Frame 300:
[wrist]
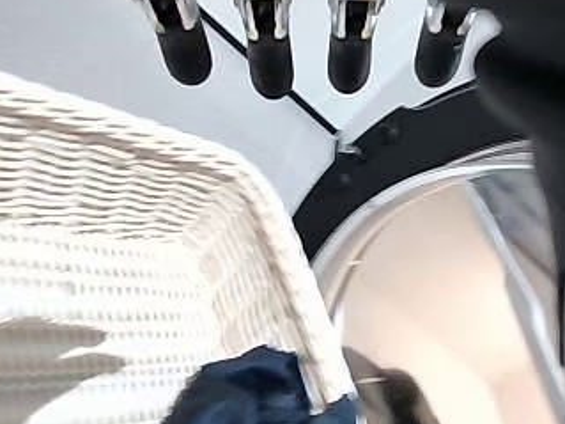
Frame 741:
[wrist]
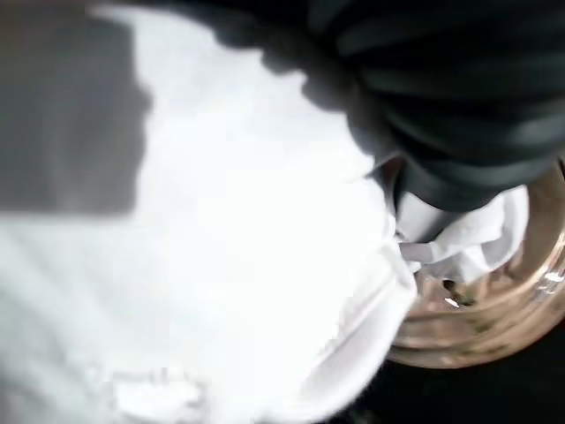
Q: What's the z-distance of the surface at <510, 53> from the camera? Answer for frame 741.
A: 0.083 m
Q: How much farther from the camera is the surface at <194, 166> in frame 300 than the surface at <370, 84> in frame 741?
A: 0.232 m
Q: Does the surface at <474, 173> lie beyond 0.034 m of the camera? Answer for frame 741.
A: yes
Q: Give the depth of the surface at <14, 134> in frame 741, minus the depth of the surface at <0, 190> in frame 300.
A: -0.190 m
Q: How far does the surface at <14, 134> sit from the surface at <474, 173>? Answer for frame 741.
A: 0.135 m
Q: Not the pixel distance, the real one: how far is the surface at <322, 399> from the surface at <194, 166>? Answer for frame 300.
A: 0.144 m
